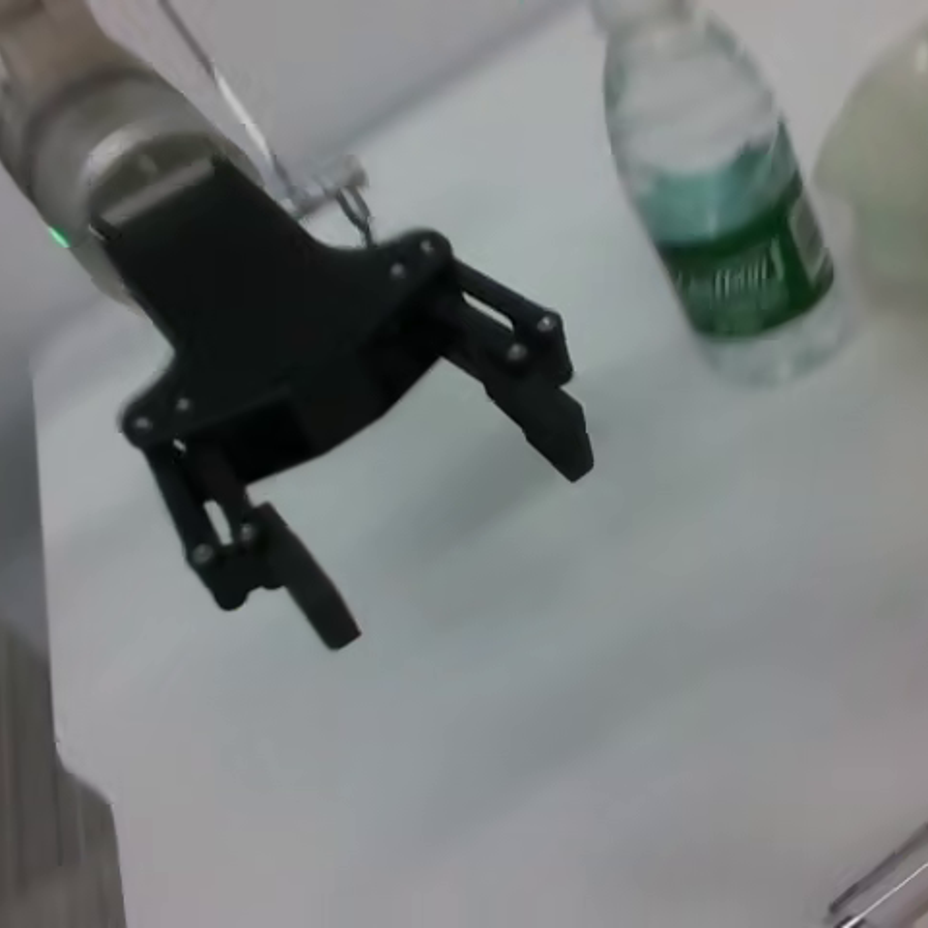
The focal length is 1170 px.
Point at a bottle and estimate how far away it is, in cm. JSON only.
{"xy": [704, 155], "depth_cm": 39.8}
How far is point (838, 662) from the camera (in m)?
0.37
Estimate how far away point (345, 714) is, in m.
0.45
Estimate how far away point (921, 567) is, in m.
0.38
